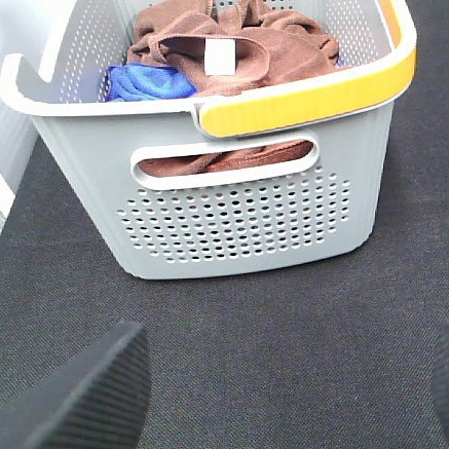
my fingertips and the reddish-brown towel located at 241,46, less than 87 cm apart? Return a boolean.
true
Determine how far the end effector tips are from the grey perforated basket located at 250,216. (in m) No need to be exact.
The gap is 0.26 m.
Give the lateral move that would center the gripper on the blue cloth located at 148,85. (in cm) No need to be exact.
Looks like 13 cm to the left.
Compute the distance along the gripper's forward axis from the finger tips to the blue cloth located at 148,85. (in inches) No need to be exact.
About 16 in, forward only.
